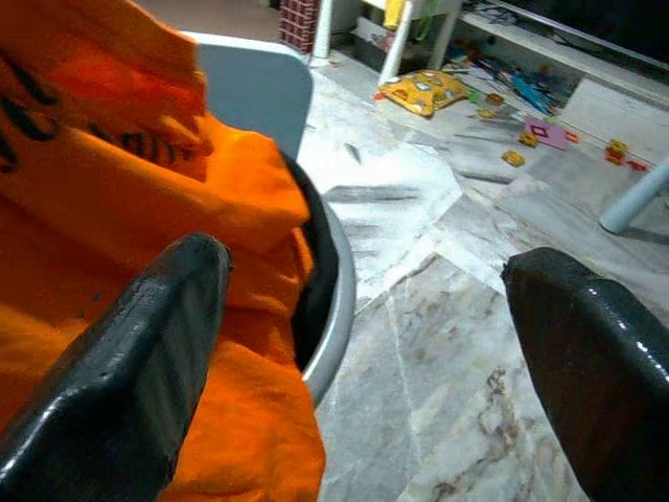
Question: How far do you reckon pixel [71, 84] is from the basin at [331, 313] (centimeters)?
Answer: 16.6 cm.

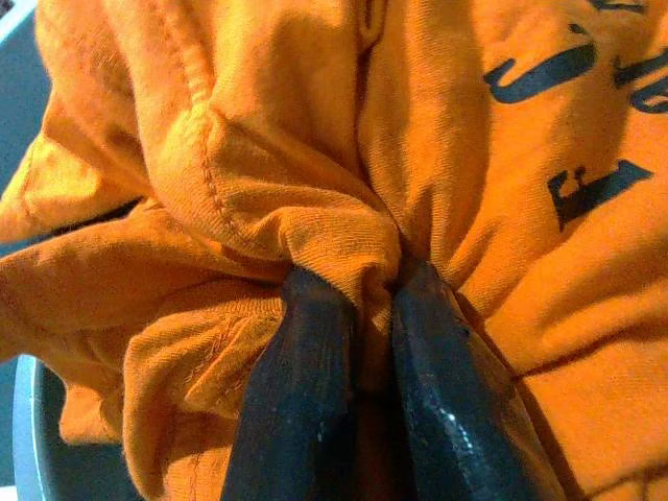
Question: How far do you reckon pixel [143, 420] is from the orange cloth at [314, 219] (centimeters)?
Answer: 6.2 cm.

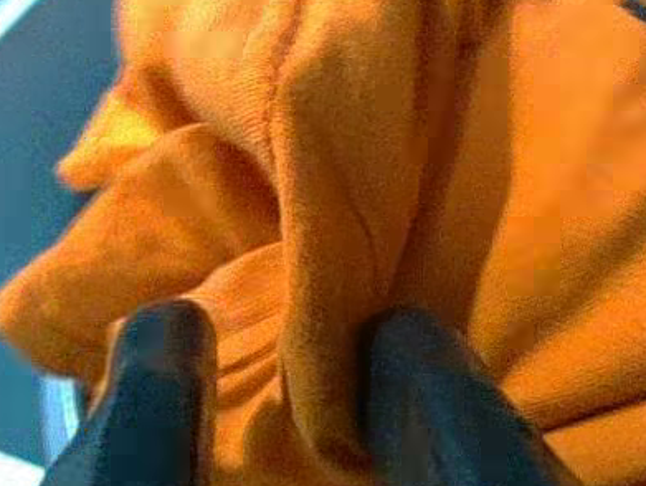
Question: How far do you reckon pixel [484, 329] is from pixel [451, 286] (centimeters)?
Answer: 0.8 cm.

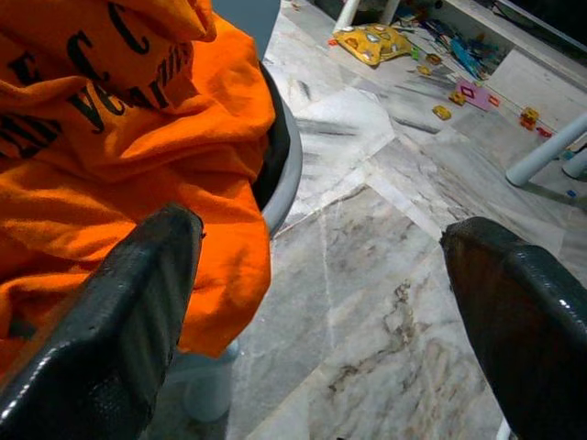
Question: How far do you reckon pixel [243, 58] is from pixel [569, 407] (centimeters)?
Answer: 26.0 cm.

